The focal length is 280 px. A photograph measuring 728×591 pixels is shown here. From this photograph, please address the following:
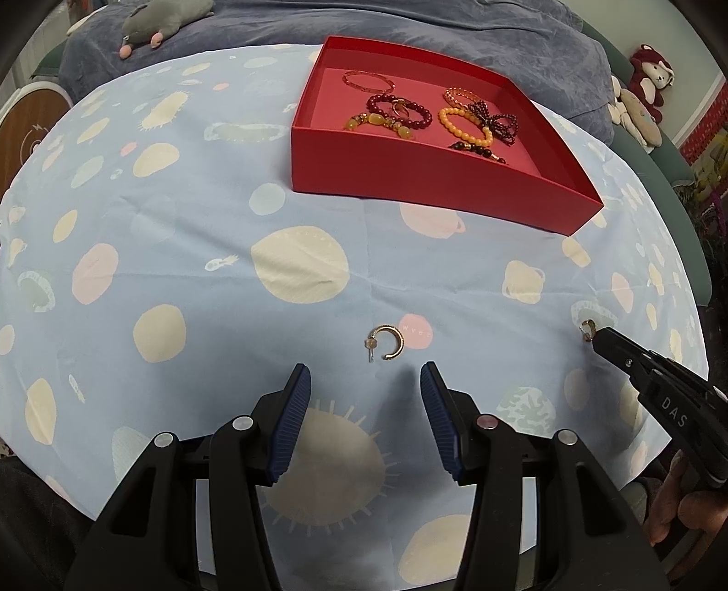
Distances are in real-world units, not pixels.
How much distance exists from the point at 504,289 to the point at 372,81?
0.895 feet

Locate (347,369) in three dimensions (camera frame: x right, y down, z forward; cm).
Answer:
(-0.8, 3.5, 13.1)

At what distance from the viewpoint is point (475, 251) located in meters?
0.173

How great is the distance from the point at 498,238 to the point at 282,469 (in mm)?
189

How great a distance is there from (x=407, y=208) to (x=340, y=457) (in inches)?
5.94

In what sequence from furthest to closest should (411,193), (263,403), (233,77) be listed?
(233,77), (411,193), (263,403)

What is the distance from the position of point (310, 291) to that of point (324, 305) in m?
0.011

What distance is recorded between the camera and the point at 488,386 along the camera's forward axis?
0.138 metres

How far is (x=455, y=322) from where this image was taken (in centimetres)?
15.0

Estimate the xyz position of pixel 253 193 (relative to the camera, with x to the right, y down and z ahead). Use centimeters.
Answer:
(-7.1, -6.5, 16.3)

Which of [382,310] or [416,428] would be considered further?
[382,310]

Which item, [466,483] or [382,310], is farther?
[382,310]

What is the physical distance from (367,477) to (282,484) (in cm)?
3.9

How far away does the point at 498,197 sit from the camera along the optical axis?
17.0 cm

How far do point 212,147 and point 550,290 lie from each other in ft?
0.913

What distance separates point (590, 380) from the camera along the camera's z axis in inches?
5.90

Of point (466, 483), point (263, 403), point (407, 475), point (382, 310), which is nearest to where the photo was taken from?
point (466, 483)

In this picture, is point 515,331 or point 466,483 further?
point 515,331

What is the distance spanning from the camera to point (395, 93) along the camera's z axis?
0.253 meters

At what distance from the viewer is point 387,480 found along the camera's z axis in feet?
0.365

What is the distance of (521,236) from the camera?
0.189 meters

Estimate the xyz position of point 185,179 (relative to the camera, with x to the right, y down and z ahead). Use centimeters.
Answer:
(-12.8, -8.3, 16.1)

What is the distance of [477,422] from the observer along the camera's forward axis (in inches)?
3.03
